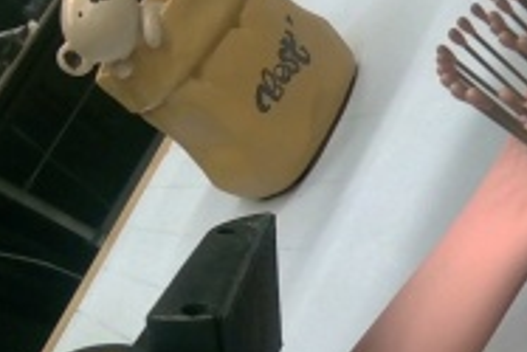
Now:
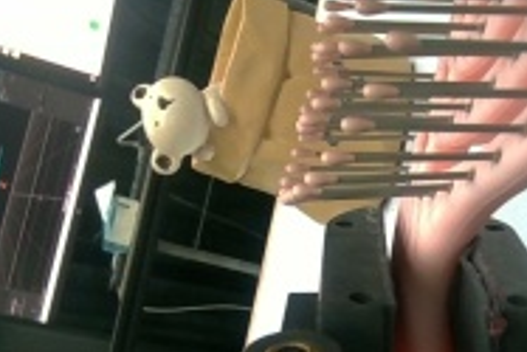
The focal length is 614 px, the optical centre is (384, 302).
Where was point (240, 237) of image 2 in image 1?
[80, 195]
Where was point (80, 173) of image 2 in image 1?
out of view
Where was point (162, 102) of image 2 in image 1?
out of view
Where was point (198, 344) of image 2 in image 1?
out of view
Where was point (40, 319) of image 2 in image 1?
out of view
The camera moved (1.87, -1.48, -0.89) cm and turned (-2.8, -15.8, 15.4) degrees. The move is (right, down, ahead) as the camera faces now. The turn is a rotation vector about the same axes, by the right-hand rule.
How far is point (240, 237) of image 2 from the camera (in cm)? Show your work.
In image 1: (80, 195)
Lens distortion: small
Corrected for the turn = (80, 195) rotated by (2.8, 15.8, -15.4) degrees = (248, 232)
Shift in x = 248 - 240 = 8 px, too small to triangulate
Estimated depth ≈ 175.3 cm
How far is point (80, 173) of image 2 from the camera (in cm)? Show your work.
In image 1: out of view, so can't triangulate
Estimated depth ≈ 151.7 cm
